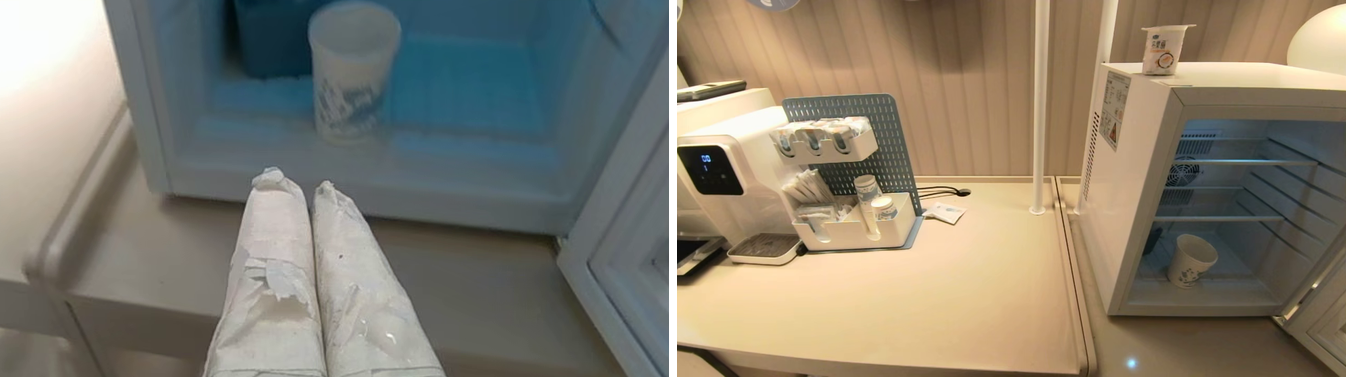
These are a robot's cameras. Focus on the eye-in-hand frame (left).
narrower than 8.1 centimeters, the cup at (x=354, y=68)? Return JSON. -> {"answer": true}
Estimate the physical length of the cup at (x=354, y=68) from the picture. Report lengths in cm. Return JSON. -> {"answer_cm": 11.0}
Quick one: depth of the cup at (x=354, y=68)? Report lengths in cm. Return JSON. -> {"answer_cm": 44.1}
